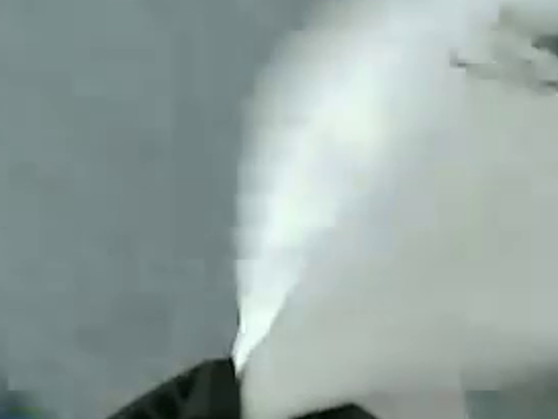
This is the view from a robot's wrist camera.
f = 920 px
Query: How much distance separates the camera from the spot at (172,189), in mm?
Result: 319 mm or so.
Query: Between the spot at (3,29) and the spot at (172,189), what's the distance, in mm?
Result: 97 mm or so.
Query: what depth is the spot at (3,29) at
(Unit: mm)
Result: About 353 mm from the camera.
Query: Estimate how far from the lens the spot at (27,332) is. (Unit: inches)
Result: Maybe 13.2 in.
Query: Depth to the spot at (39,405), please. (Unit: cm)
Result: Approximately 32.9 cm.
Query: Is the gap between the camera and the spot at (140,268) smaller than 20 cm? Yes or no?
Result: no
